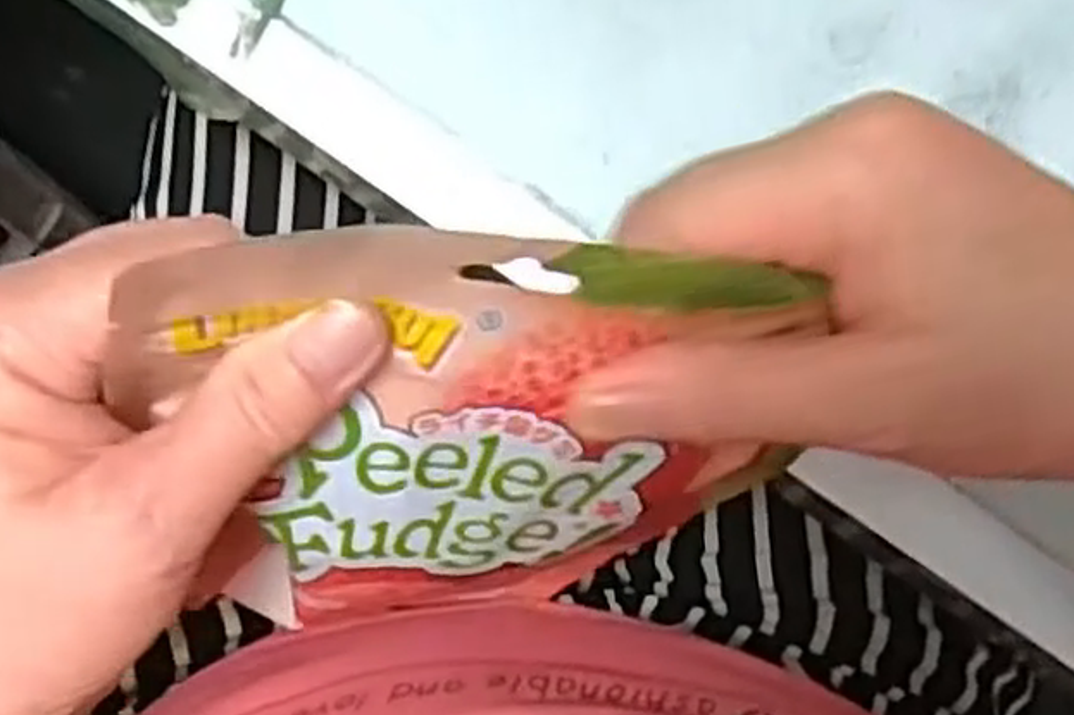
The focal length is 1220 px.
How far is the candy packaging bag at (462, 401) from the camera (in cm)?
26.3
